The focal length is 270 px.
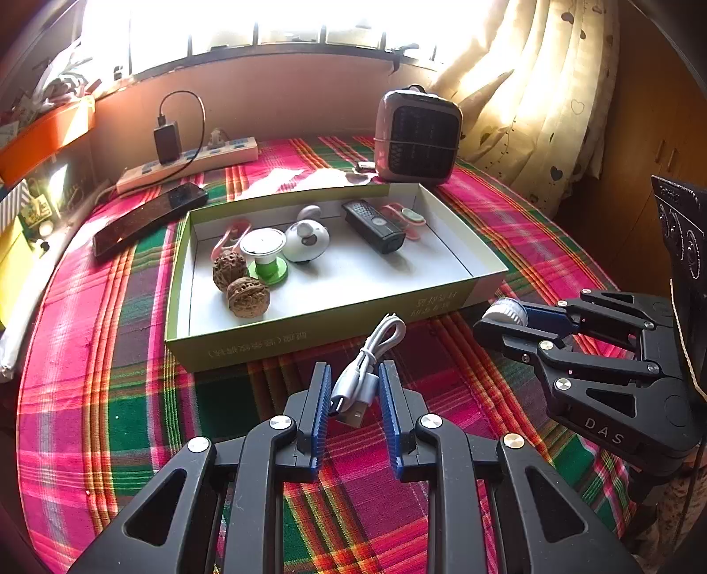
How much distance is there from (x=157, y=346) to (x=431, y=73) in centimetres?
73.1

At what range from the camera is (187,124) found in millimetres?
391

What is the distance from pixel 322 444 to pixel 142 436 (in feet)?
0.414

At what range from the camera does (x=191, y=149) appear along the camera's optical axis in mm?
431

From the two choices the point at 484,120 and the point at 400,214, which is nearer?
the point at 400,214

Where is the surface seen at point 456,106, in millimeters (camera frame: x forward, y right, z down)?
(275, 136, -257)

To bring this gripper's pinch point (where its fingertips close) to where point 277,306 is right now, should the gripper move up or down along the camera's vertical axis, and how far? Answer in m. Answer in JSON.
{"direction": "up", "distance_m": 0.031}

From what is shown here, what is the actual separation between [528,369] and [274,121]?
0.597 m

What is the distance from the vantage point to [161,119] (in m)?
0.280

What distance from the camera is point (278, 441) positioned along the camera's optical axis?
70 millimetres

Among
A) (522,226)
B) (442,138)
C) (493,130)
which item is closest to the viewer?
(442,138)

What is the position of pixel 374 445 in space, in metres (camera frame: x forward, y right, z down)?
(0.132, 0.011, 0.078)

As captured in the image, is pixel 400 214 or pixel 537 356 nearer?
pixel 537 356

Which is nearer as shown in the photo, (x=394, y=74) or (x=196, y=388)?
(x=196, y=388)

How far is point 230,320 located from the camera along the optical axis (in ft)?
0.565

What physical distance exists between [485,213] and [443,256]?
152 millimetres

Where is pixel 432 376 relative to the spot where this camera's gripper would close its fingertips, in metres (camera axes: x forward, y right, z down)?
(0.034, 0.051, 0.014)

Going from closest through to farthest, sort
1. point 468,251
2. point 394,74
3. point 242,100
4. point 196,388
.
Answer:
point 196,388
point 468,251
point 242,100
point 394,74

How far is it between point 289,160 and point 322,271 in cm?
27.1

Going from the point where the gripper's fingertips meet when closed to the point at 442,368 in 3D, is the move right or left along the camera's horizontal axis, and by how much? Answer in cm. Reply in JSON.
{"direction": "right", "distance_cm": 5.8}

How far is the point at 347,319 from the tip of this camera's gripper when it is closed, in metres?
0.034

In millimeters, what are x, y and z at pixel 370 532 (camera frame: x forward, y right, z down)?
(99, 8, 116)

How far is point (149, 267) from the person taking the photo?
201mm

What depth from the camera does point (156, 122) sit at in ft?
1.164

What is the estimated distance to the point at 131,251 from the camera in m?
0.213

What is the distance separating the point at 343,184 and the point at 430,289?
0.738ft

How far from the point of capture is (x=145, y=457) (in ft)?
0.341
